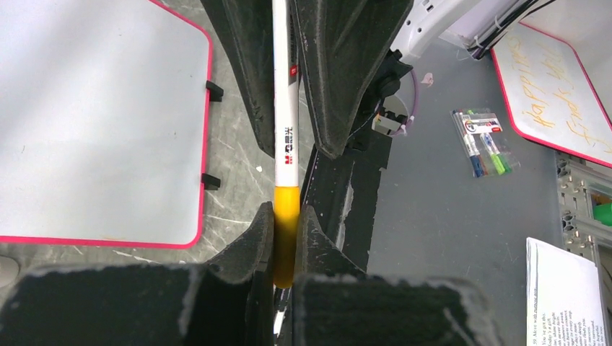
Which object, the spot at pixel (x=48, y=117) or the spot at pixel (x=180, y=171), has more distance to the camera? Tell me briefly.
The spot at pixel (x=180, y=171), it's more distant.
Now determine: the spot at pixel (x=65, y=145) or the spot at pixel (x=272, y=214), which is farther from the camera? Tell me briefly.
The spot at pixel (x=65, y=145), it's more distant.
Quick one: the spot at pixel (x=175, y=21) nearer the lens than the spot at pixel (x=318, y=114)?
No
